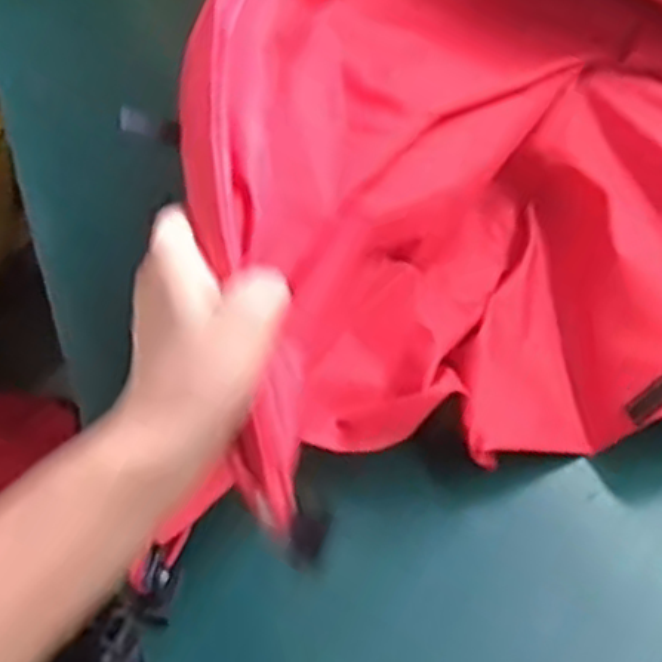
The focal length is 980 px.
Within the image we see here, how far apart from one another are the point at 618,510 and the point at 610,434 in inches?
1.87

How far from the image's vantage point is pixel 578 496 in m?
0.629

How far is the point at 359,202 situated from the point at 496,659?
0.270 meters

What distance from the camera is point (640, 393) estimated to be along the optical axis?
2.031 feet

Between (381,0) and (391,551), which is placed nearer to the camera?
(391,551)

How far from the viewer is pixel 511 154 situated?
2.260 ft

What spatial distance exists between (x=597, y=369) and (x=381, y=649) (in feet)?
0.754

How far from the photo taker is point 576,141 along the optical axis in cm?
66.4

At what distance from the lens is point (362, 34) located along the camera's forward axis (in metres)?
0.644

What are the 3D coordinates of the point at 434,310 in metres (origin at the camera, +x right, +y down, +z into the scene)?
(0.066, -0.013, 0.623)

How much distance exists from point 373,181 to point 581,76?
0.761 feet

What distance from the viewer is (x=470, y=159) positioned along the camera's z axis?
2.093 ft

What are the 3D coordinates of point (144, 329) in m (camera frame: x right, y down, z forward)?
(-0.082, -0.001, 0.430)

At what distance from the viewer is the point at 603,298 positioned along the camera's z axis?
2.096ft

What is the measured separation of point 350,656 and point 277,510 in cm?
15.2

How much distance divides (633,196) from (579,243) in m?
0.046

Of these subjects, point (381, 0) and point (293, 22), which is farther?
point (381, 0)

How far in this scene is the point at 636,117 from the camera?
0.653 metres

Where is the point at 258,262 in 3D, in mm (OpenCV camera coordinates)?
(-34, -32, 462)

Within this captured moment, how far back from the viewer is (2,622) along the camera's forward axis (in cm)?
37.7

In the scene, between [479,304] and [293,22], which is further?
[479,304]
